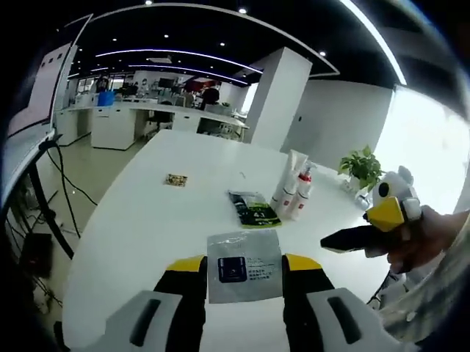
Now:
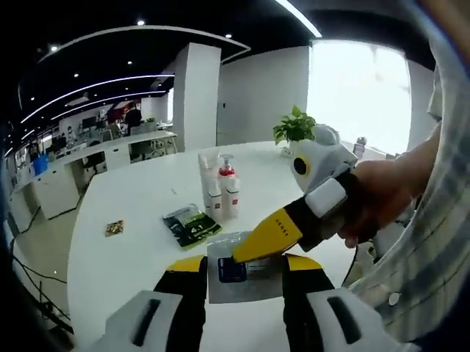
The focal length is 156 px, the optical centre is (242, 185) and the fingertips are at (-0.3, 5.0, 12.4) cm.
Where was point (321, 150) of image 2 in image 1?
[402, 183]
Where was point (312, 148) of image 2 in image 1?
[397, 179]
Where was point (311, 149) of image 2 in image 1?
[396, 179]
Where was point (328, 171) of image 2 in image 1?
[402, 201]
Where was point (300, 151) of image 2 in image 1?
[388, 178]
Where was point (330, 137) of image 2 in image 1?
[409, 177]
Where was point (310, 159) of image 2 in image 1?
[393, 186]
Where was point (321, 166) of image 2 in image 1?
[398, 195]
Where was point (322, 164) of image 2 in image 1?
[399, 194]
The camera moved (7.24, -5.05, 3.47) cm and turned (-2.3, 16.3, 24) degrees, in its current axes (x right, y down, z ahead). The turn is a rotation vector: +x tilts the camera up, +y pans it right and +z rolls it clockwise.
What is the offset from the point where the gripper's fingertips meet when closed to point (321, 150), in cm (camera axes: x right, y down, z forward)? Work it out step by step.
In image 1: (402, 183)
Lens distortion: too large to triangulate
Depth ≈ 15.1 cm
Right of the camera ≈ 8.7 cm
Down from the camera ≈ -3.8 cm
Offset = (right, down, depth) - fingertips = (8.7, -3.8, 15.1) - (-0.3, 5.0, 12.4) = (9.0, -8.8, 2.7) cm
Between the fingers? no
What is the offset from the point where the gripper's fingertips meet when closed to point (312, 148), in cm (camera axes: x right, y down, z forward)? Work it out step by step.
In image 1: (397, 179)
Lens distortion: too large to triangulate
Depth ≈ 16.0 cm
Right of the camera ≈ 8.0 cm
Down from the camera ≈ -4.2 cm
Offset = (right, down, depth) - fingertips = (8.0, -4.2, 16.0) - (-0.3, 5.0, 12.4) = (8.3, -9.2, 3.6) cm
Between the fingers? no
